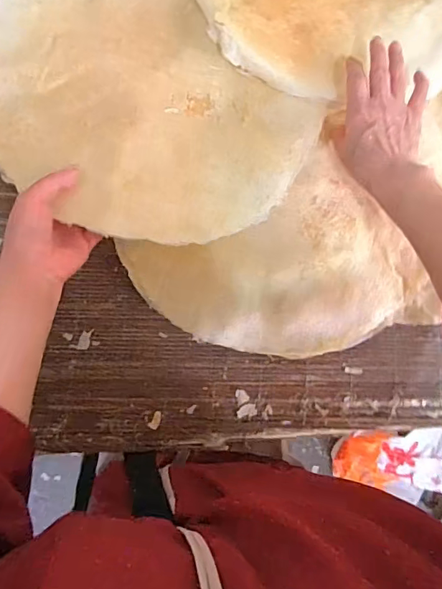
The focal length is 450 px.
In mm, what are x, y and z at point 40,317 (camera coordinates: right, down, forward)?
(-151, 19, 384)

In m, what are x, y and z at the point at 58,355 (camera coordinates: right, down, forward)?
(-0.169, 0.064, 0.481)

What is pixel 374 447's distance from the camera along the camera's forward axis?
3.877 ft

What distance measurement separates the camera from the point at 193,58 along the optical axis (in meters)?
0.485

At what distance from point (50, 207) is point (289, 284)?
248mm

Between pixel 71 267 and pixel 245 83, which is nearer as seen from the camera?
pixel 71 267

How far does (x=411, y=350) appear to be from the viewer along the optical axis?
495 mm

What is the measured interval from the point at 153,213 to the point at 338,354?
0.249m

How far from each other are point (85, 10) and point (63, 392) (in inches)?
16.13

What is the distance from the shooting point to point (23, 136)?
43.4cm

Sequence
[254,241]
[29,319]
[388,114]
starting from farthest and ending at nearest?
[254,241], [388,114], [29,319]

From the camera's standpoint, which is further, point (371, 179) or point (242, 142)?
point (242, 142)

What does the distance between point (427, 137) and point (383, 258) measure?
0.474 ft

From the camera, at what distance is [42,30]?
459mm

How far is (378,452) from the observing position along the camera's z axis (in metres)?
1.173

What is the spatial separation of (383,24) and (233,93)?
18.4cm

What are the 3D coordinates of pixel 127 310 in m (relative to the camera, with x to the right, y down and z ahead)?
(-0.102, 0.017, 0.495)

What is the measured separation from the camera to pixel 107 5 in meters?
0.481

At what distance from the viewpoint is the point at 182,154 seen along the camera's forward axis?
463mm

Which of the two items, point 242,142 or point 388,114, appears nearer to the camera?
point 388,114

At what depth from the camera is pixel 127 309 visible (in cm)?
49.5

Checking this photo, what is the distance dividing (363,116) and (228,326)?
9.68 inches

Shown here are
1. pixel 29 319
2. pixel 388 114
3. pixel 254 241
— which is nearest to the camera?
pixel 29 319
